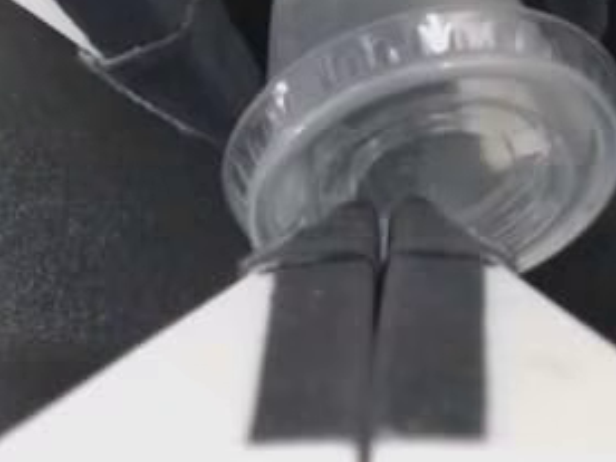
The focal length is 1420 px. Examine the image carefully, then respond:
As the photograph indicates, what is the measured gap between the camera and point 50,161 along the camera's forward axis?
0.714 ft

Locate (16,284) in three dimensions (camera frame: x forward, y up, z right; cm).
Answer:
(21.5, -0.8, -4.4)

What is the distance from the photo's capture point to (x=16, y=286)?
21.5 cm

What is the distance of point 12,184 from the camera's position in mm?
219

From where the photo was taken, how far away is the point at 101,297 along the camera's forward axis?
21.0 cm

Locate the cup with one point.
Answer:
(429, 114)

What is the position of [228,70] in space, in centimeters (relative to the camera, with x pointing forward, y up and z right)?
(17.1, 1.9, -0.9)

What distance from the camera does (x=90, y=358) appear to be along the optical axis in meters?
0.208

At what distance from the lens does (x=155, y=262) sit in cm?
20.7

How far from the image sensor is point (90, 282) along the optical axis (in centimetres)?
21.1

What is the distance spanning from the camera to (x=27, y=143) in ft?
0.721
